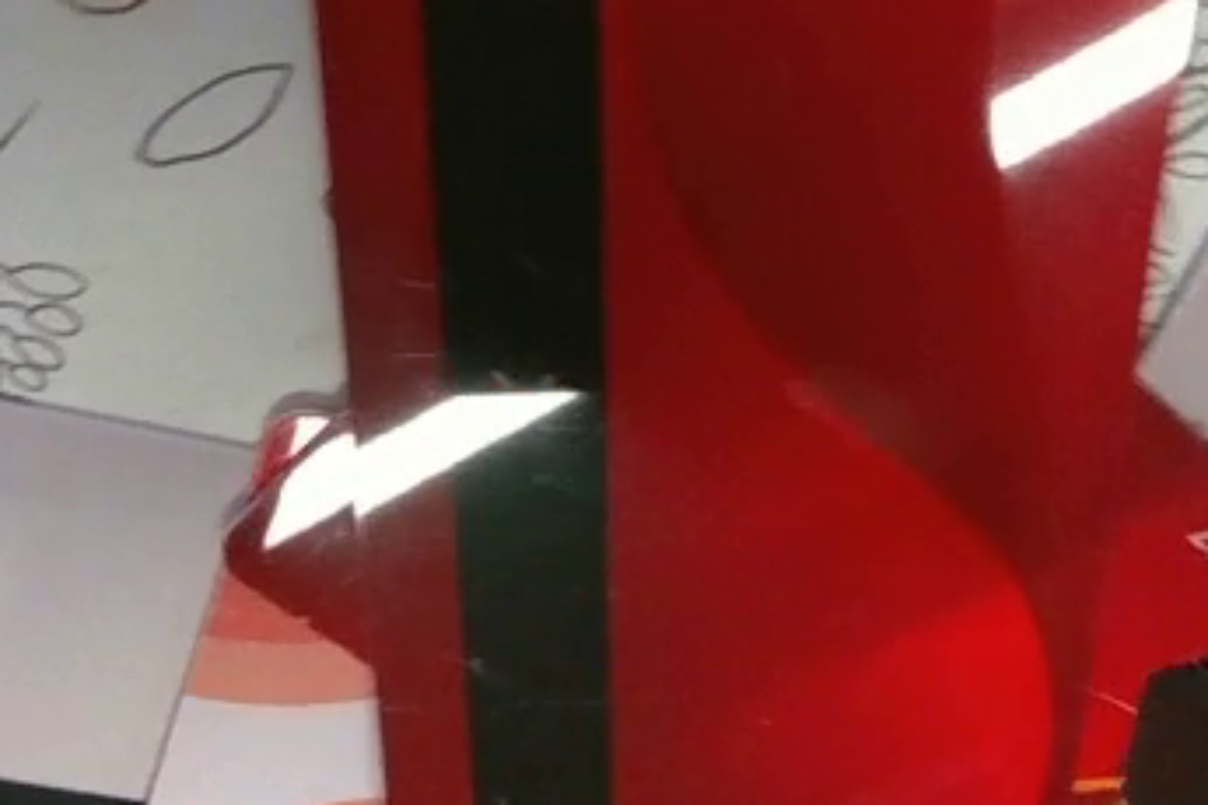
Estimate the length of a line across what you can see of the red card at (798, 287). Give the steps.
Actual size ≈ 5.4 cm
Edges: (343, 306), (1141, 273)
Size in pixels = √((1141 - 343)² + (306 - 273)²) = 799 px
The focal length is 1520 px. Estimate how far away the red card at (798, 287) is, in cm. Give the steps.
Distance from the camera = focal length × actual size / size in pixels = 1520 × 5.4 / 799 = 10.3 cm
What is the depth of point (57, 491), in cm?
10.9
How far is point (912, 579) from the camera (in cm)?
11.3
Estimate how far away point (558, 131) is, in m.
0.098
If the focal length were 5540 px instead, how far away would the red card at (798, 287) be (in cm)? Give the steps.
Distance from the camera = focal length × actual size / size in pixels = 5540 × 5.4 / 799 = 37.4 cm
